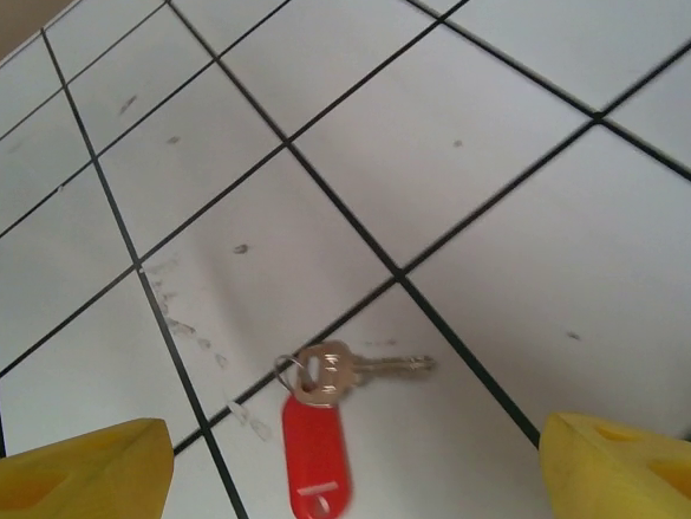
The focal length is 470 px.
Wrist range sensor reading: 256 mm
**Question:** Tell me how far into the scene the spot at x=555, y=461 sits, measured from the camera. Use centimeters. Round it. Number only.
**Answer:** 9

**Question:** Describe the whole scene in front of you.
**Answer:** I'm looking at a white tiled surface with dark lines between the tiles and a few smudges and specks on it. A metal key on a ring with a red tag lies on the tiles. Two yellow gripper fingers show at the lower left and lower right edges.

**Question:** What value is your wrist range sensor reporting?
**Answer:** 256 mm

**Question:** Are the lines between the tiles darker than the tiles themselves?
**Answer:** Yes, they are darker.

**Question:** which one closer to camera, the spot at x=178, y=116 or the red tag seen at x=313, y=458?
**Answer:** red tag seen at x=313, y=458

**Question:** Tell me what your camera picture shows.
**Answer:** It shows a key with a red tag lying on white tiles between two yellow gripper fingers.

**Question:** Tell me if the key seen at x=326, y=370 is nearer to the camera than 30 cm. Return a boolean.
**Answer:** True

